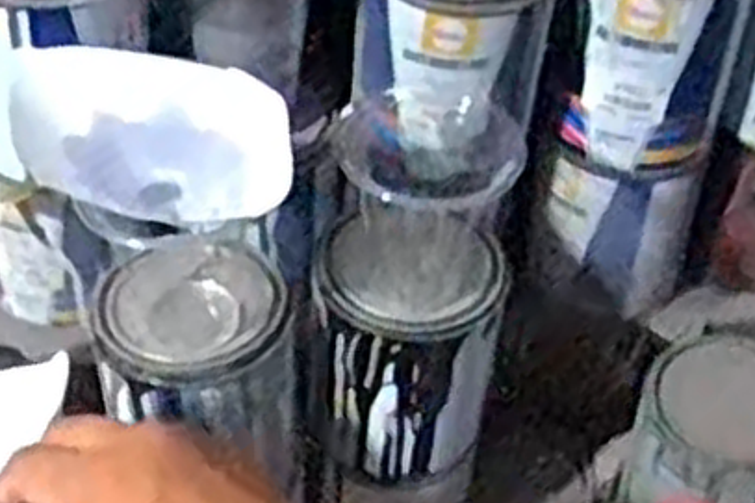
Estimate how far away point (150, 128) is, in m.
0.58
